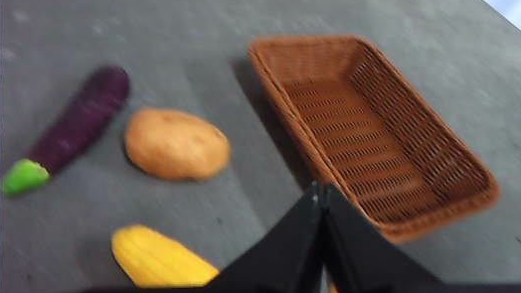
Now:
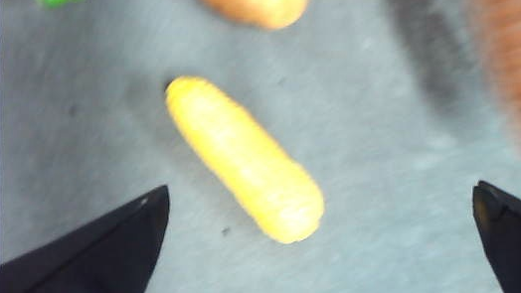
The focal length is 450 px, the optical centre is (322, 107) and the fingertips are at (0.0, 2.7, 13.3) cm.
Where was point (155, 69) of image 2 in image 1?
[103, 230]
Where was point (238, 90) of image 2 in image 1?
[180, 234]
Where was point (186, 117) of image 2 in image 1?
[129, 257]
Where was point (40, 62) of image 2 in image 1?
[0, 243]
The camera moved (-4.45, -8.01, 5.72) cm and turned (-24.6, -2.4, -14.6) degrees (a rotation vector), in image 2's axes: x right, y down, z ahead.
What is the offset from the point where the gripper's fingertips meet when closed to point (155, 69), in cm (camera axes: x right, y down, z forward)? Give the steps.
Match in image 1: (103, 230)
Lens distortion: small
Corrected for the turn = (103, 230) rotated by (24.6, 2.4, 14.6) degrees = (127, -21)
Shift in y = -21 - 69 = -90 px
Pixels from centre = -21 - 107 = -128 px
Depth = (focal length × move down - pixels from centre × move ahead) / shift = (450 × (-8.01) - (-128) × 5.72) / (-90) = (-3604.5 - (-732.16)) / (-90) = -2872.34 / (-90) = 31.9 cm
Right of the camera = (x - centre x) × depth / focal length = (155 - 322) × 31.9 / 450 = -11.8 cm
Down from the camera = (y - centre y) × depth / focal length = (69 - 107) × 31.9 / 450 = -2.7 cm
From the fingertips = (right, down, depth) - fingertips = (-11.8, -2.7, 31.9) - (0.0, 2.7, 13.3) = (-11.8, -5.4, 18.6) cm
Between the fingers? no
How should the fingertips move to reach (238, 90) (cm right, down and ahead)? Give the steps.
Match in image 1: (180, 234)
Lens distortion: small
Corrected for the turn = (180, 234) rotated by (24.6, 2.4, 14.6) degrees = (200, 2)
Shift in y = 2 - 90 = -88 px
Pixels from centre = 2 - 107 = -105 px
Depth = (focal length × move down - pixels from centre × move ahead) / shift = (450 × (-8.01) - (-105) × 5.72) / (-88) = (-3604.5 - (-600.6)) / (-88) = -3003.9 / (-88) = 34.1 cm
Right of the camera = (x - centre x) × depth / focal length = (238 - 322) × 34.1 / 450 = -6.4 cm
Down from the camera = (y - centre y) × depth / focal length = (90 - 107) × 34.1 / 450 = -1.3 cm
From the fingertips = (right, down, depth) - fingertips = (-6.4, -1.3, 34.1) - (0.0, 2.7, 13.3) = (-6.4, -4.0, 20.8) cm
Between the fingers? no
